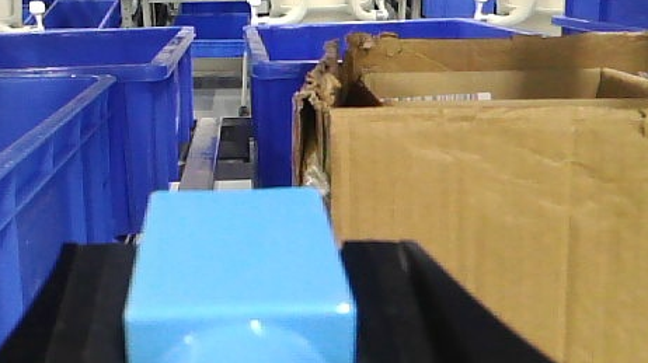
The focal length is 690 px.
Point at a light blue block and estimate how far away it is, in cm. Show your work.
Pixel: (240, 317)
Opposite edges: (125, 325), (355, 325)
Size in pixels = 355 − 125 = 230 px
True size ≈ 2.8 cm
Distance from the camera = focal length × true size / size in pixels = 690 × 2.8 / 230 = 8.4 cm
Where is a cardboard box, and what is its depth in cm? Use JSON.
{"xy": [546, 198], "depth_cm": 31.3}
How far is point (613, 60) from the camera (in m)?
0.517
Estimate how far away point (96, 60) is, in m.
0.944
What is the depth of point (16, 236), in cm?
36.5
